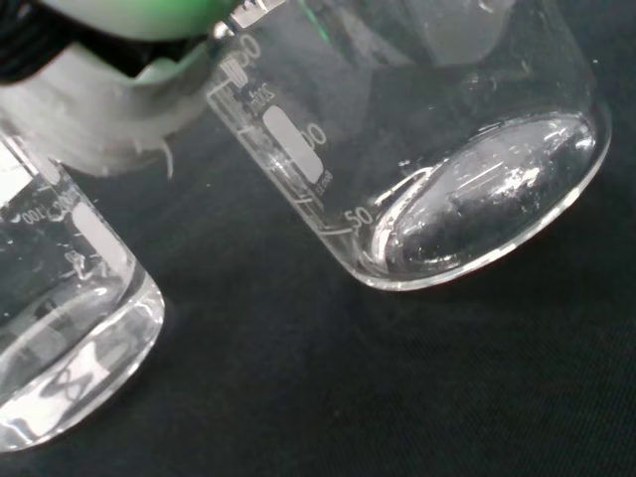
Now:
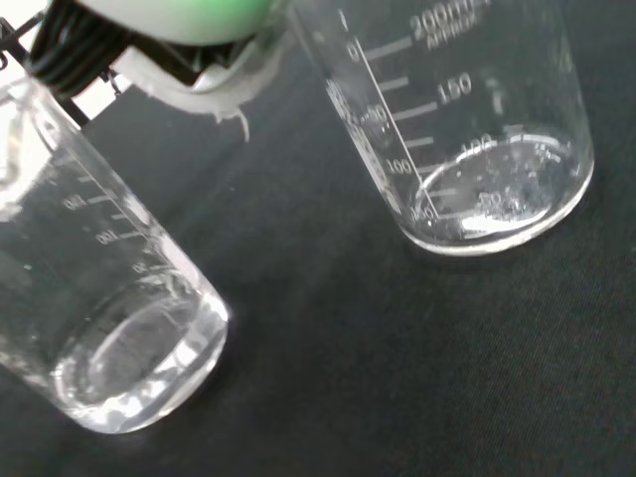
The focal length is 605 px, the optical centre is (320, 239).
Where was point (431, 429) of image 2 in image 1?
[382, 459]
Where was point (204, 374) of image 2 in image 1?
[120, 381]
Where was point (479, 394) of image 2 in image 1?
[454, 410]
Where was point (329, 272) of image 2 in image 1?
[291, 263]
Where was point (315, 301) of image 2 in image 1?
[268, 295]
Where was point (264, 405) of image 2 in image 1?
[179, 421]
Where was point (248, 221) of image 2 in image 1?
[218, 213]
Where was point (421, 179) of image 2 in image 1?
moved
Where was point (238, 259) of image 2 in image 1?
[195, 253]
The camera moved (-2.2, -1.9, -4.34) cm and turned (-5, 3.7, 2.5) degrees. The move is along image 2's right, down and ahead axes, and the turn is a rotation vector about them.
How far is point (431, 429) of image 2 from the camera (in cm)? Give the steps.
Same point in image 1: (382, 459)
Lens distortion: small
With the camera's turn undone = (382, 459) rotated by (5, -3.7, -2.5) degrees = (350, 398)
Disparity in x = 350 − 431 = -81 px
Pixels from centre = 350 − 320 = 30 px
Depth = (focal length × move right − pixels from centre × move ahead) / disparity = (605 × (-2.2) − 30 × (-4.34)) / (-81) = (-1331 − (-130.2)) / (-81) = -1200.8 / (-81) = 14.8 cm
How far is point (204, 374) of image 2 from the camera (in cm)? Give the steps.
Same point in image 1: (120, 381)
Lens distortion: small
With the camera's turn undone = (120, 381) rotated by (5, -3.7, -2.5) degrees = (85, 338)
Disparity in x = 85 − 204 = -119 px
Pixels from centre = 85 − 320 = -235 px
Depth = (focal length × move right − pixels from centre × move ahead) / disparity = (605 × (-2.2) − (-235) × (-4.34)) / (-119) = (-1331 − 1019.9) / (-119) = -2350.9 / (-119) = 19.8 cm
